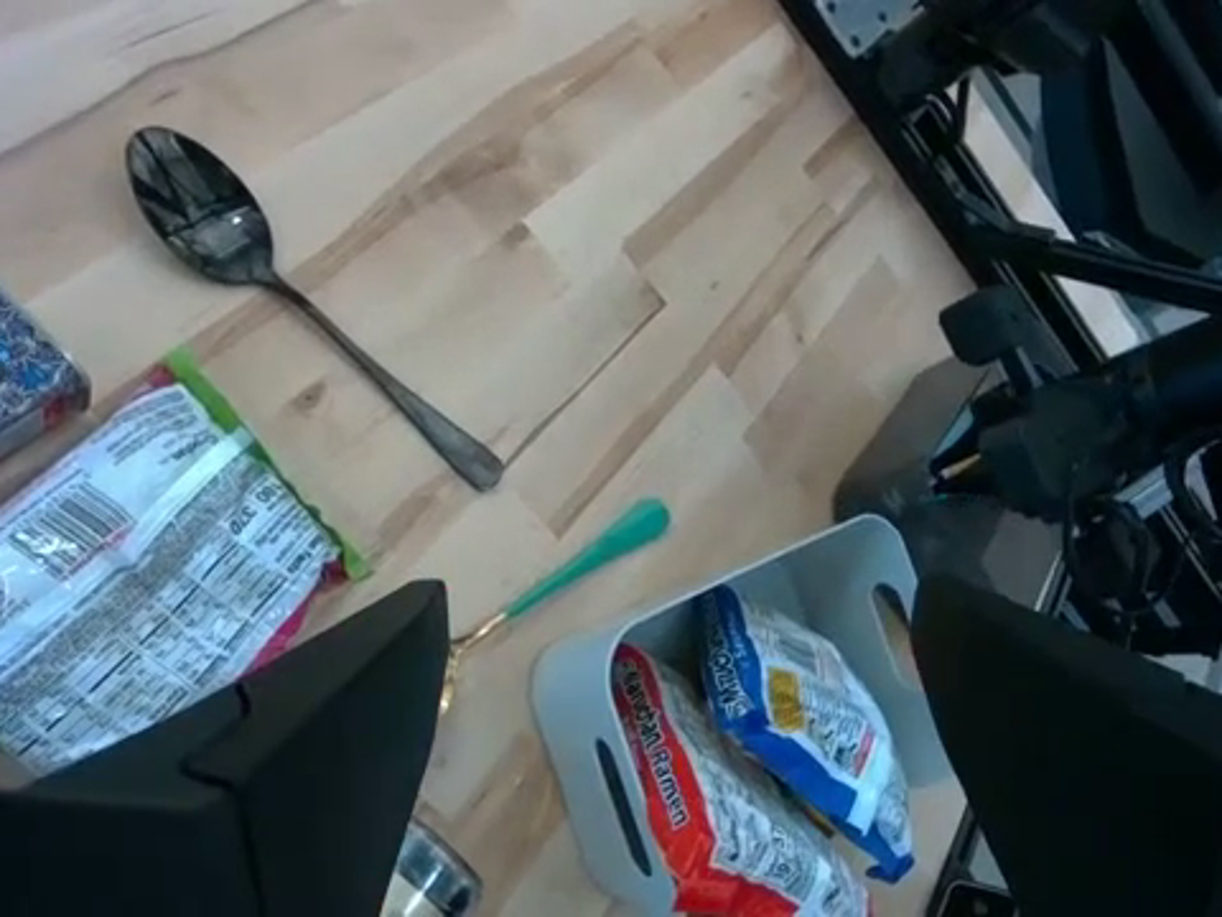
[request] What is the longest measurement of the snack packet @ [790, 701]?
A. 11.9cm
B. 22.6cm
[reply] A. 11.9cm
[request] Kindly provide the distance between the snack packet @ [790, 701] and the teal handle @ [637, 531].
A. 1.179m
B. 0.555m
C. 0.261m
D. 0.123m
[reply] D. 0.123m
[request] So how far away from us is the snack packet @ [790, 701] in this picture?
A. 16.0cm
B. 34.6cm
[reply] B. 34.6cm
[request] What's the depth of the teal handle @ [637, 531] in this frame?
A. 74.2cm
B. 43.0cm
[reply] B. 43.0cm
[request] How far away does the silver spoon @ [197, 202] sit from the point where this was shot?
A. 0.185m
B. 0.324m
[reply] B. 0.324m
